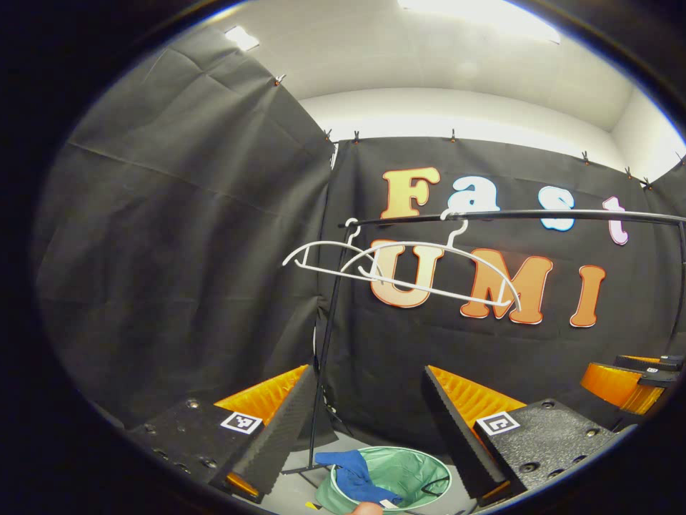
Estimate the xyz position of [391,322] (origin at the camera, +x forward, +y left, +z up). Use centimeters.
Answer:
(91.6, -20.3, -31.6)

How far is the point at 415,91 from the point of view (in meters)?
1.704

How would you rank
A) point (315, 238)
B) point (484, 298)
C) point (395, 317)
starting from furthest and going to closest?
1. point (315, 238)
2. point (395, 317)
3. point (484, 298)

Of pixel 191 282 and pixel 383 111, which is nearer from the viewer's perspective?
pixel 191 282

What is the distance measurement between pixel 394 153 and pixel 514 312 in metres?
1.027

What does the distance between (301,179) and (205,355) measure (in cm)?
92.9

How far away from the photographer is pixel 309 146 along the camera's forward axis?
103.5 centimetres

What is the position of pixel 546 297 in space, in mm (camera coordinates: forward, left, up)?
(596, -759, -170)

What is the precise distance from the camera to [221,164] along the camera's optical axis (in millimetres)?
617

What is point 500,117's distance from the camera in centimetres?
128.9

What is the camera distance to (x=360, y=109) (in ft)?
6.321

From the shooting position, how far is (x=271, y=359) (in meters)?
0.872

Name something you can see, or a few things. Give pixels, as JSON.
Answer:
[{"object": "black rail", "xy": [524, 215]}]

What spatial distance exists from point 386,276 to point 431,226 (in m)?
0.308

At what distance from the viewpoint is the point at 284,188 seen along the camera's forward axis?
3.066ft

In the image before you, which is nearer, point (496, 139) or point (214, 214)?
point (214, 214)

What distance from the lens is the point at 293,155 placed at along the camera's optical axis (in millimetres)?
941

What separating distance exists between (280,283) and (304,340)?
1.112 ft
